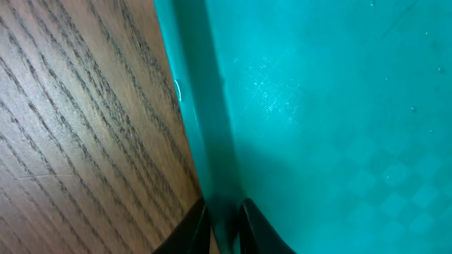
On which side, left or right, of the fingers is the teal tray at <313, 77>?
Right, I think.
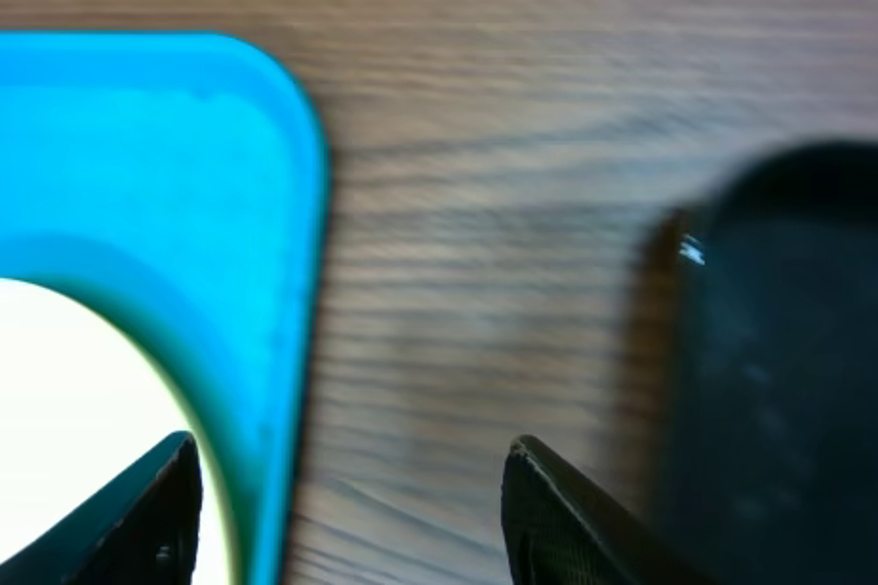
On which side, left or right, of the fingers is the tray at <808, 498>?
Right, I think.
